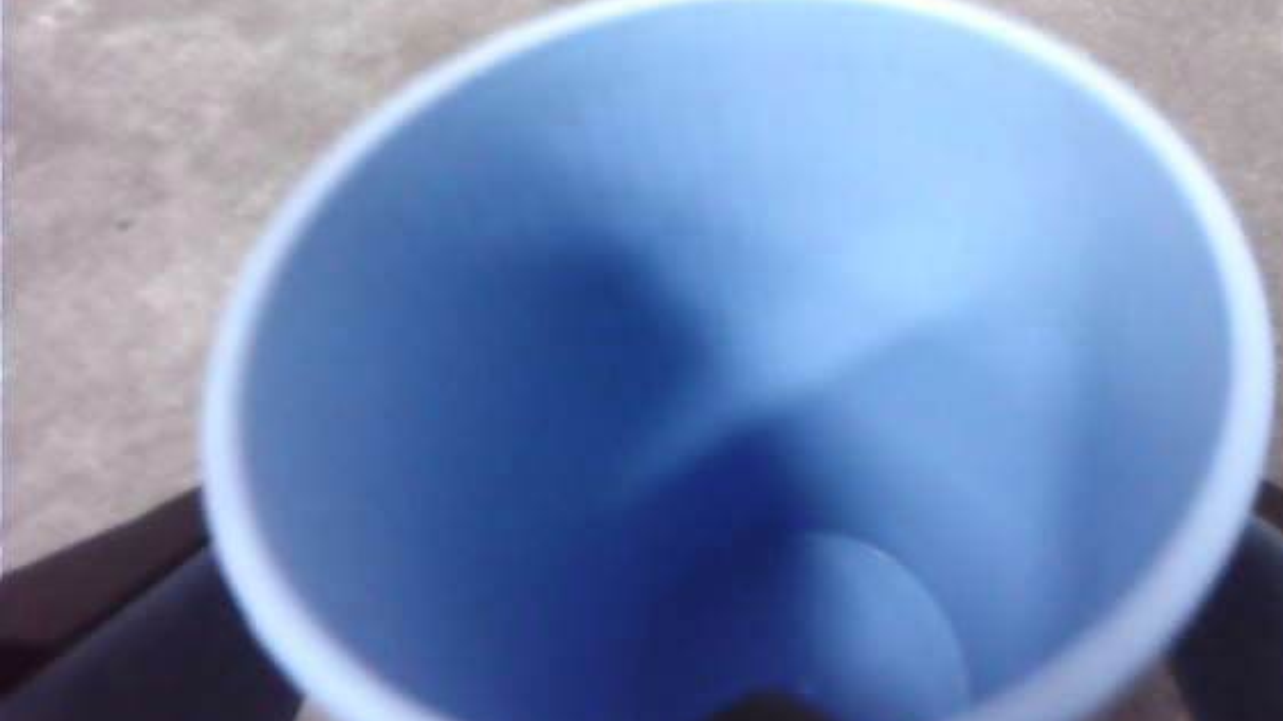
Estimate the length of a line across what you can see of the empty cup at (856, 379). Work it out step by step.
Actual span ≈ 7.9 cm
Endpoints: (206, 379), (1272, 379)
Span in the image = 1272 - 206 = 1066 px
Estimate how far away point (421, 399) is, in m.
0.102
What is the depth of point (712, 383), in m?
0.139
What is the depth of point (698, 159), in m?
0.118
